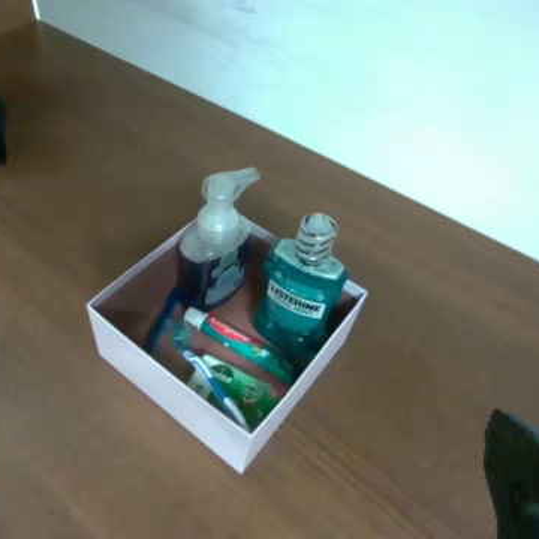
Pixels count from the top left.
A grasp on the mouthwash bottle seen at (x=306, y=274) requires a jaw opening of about 7.2 centimetres.
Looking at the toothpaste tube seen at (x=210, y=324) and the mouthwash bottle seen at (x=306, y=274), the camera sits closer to the mouthwash bottle.
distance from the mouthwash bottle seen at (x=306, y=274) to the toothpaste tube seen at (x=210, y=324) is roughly 13.8 centimetres
